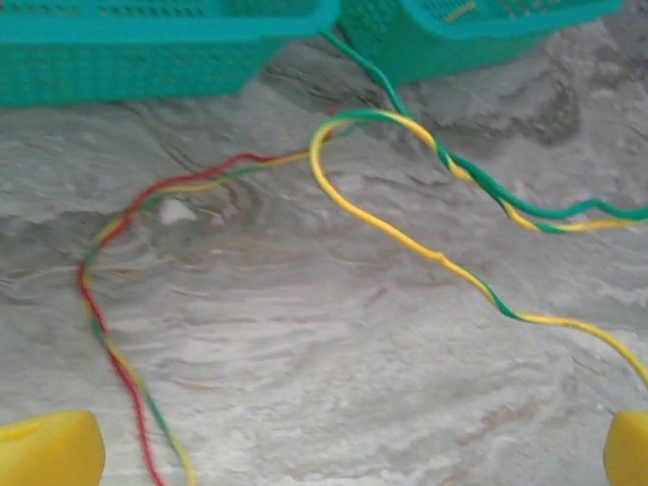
[request] Along the gripper's axis, how far is the teal basket at (74, 36) ahead of the jaws? Give it in centimeters.
[reply] Estimated 18.4cm.
[request] How far left/right must the TCP travel to sit in line with the teal basket at (74, 36)? Give it in centimeters.
[reply] Approximately 13.0cm to the left.
